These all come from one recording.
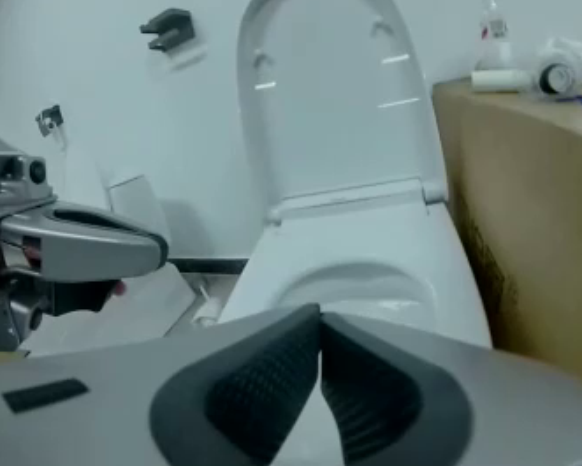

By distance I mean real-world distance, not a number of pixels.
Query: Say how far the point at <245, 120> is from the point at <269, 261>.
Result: Somewhere around 0.285 meters.
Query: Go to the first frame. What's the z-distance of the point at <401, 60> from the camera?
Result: Maybe 0.397 meters.
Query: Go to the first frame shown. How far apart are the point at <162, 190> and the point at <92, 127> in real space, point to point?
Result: About 0.555 meters, straight-line.
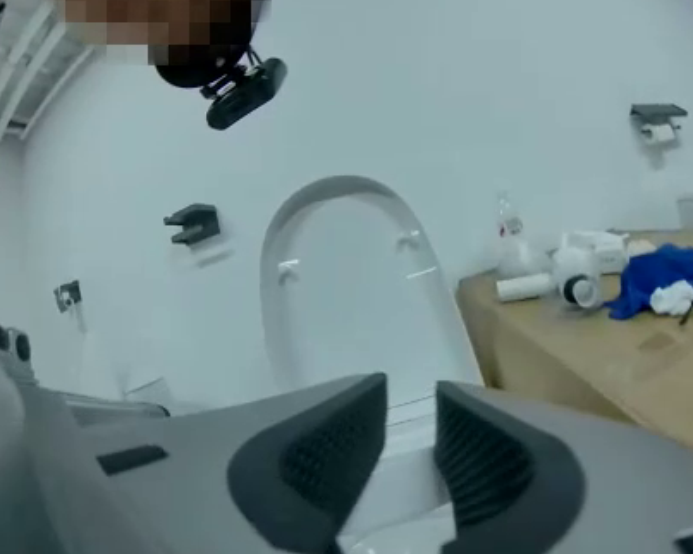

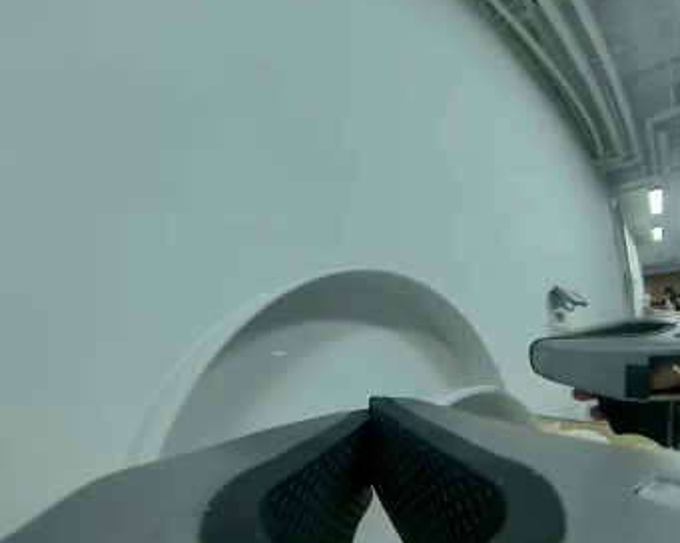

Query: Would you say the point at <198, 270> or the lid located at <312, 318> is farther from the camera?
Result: I'd go with the point at <198, 270>.
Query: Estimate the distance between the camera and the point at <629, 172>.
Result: I'd estimate 2.603 meters.
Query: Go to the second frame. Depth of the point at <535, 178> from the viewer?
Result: It's roughly 0.597 meters from the lens.
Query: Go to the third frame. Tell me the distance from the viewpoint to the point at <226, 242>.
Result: Approximately 0.386 meters.
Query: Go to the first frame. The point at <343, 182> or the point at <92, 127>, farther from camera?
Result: The point at <92, 127> lies farther out.
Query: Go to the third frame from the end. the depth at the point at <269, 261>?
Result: 0.486 meters from the camera.
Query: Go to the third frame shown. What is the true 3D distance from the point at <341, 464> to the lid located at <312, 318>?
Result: Roughly 0.119 meters.
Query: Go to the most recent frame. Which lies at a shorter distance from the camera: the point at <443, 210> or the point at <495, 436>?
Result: Should be the point at <495, 436>.
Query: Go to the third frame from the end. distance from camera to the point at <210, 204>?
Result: Estimated at 1.114 meters.
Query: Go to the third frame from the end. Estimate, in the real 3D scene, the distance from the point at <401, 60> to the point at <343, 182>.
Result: Roughly 0.273 meters in a straight line.
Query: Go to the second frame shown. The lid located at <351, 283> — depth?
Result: It's about 0.531 meters away.
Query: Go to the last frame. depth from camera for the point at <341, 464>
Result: The depth is 0.088 meters.
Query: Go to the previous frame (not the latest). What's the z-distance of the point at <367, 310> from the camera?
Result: 0.520 meters, roughly.
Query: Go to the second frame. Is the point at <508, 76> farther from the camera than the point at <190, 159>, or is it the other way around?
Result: The point at <190, 159>, it's more distant.
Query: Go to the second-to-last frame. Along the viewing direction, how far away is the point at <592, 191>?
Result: Roughly 0.548 meters from the viewpoint.
